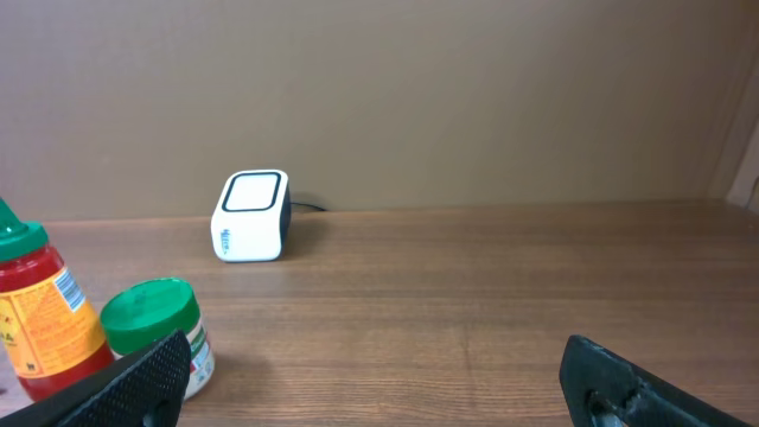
Prompt: Determine if the end effector, advanced 80 mm along its pointing direction, would still be short of the round green-lidded jar at <154, 308>.
A) Yes
B) No
Response: A)

Prompt: Measure the sideways offset of the round green-lidded jar at <154, 308> from the jaws.
A) 168 mm to the right
B) 168 mm to the left
Response: B)

Prompt: lateral delta fingertips to the sauce bottle at <51, 330>
A) 232 mm to the right
B) 232 mm to the left
Response: B)

Prompt: Is the sauce bottle at <51, 330> beyond where the jaws end up after a 300 mm advance along their pointing direction?
A) No
B) Yes
Response: A)

